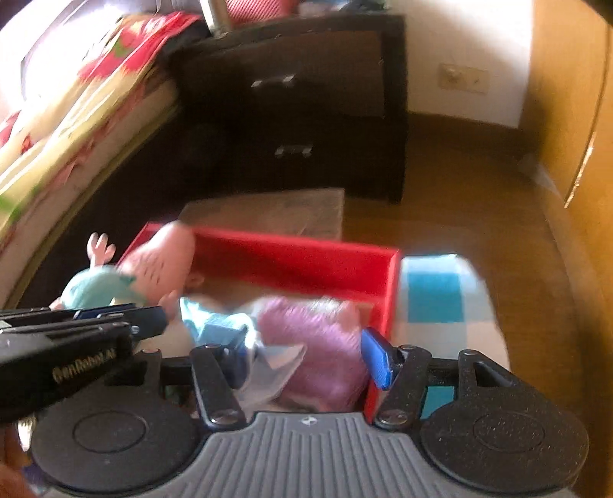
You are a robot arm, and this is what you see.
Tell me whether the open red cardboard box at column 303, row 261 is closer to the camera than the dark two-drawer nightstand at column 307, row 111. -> yes
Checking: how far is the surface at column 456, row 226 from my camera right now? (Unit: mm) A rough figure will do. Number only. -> 636
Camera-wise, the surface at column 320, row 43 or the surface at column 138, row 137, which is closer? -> surface at column 320, row 43
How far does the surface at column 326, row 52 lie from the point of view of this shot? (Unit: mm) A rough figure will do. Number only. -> 426
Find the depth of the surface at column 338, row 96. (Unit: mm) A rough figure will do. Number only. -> 500
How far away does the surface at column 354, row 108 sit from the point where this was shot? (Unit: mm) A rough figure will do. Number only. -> 516
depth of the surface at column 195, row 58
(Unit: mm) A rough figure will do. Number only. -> 474
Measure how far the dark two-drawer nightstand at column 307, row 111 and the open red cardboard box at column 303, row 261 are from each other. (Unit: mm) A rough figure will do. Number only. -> 443
